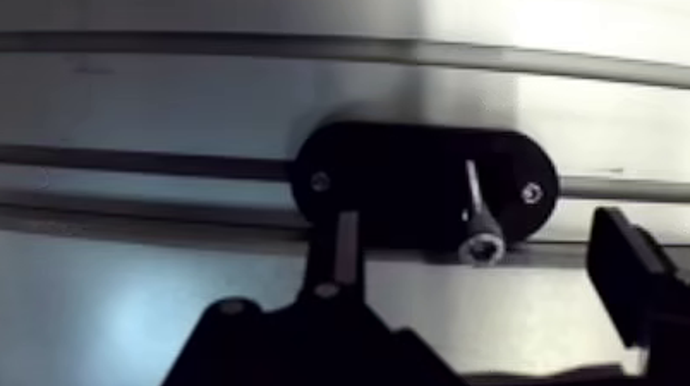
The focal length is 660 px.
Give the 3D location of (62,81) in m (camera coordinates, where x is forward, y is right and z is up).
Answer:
(0.254, -0.118, 0.046)

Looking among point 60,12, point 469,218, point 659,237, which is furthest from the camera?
point 659,237

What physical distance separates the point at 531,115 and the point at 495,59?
2.6cm

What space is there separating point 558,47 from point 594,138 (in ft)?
0.13

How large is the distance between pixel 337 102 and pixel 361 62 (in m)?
0.02

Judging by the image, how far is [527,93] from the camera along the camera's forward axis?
247 mm

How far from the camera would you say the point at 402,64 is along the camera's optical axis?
24.6cm

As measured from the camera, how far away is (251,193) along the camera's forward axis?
266 mm

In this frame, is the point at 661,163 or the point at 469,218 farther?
the point at 661,163

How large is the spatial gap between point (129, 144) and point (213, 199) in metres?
0.04

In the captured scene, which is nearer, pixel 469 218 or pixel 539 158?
pixel 469 218

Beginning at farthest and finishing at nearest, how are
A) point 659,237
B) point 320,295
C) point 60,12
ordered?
1. point 659,237
2. point 60,12
3. point 320,295

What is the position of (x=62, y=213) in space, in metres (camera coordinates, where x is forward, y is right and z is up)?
(0.272, -0.124, -0.010)

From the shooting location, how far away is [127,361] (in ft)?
0.93

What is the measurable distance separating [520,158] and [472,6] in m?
0.06

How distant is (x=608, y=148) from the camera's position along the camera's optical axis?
25.3 cm

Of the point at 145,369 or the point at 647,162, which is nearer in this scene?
the point at 647,162

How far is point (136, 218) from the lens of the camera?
0.27 meters

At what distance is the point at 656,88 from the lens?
243 mm

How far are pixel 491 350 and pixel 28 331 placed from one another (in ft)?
0.69

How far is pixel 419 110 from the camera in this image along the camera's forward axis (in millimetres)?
252

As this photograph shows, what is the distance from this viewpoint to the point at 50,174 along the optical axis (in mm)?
268

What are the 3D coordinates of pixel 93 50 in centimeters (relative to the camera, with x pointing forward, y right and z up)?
(25.0, -10.3, 5.7)
